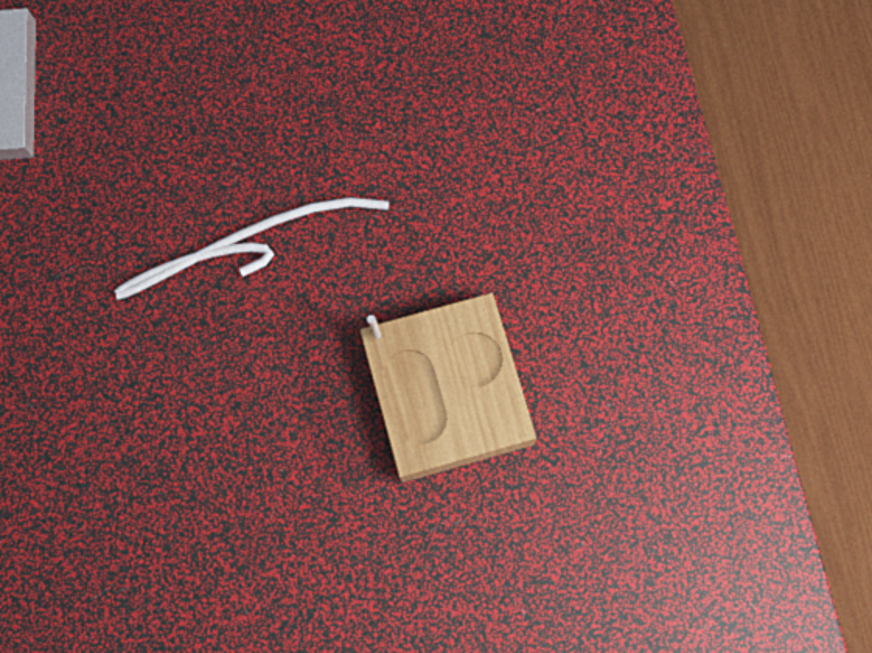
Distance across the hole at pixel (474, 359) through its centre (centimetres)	4.0 centimetres
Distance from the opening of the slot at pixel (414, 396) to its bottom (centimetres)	0.4 centimetres
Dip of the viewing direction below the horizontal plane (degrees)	75 deg
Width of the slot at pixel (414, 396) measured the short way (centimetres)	3.7 centimetres
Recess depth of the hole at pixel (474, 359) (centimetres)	0.3 centimetres
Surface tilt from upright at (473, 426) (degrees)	90 deg
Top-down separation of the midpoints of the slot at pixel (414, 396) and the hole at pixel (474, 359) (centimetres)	4.9 centimetres
